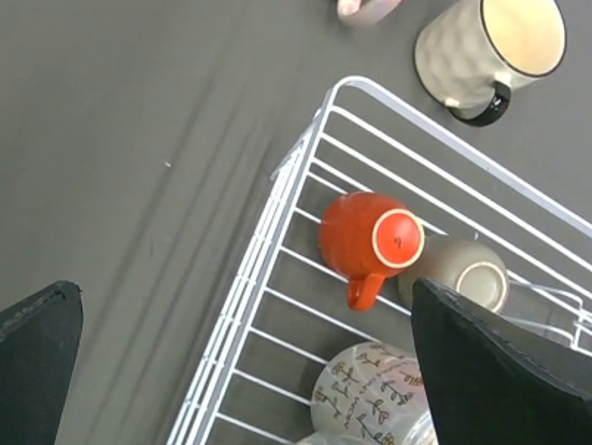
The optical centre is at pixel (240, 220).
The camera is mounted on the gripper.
What is the position of the red-orange cup expressed in the camera frame? Axes: x right, y up, z backward. Answer in inches.
Answer: (3.2, -0.4, -14.2)
Camera-frame coordinates of the cream mug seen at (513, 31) (x right, y up, z backward), in inches?
Answer: (9.0, 6.2, -18.7)
Determine the 3D coordinates of the handle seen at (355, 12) in the camera frame, defined as x right, y up, z backward, and express them in inches.
Answer: (3.4, 6.2, -17.1)
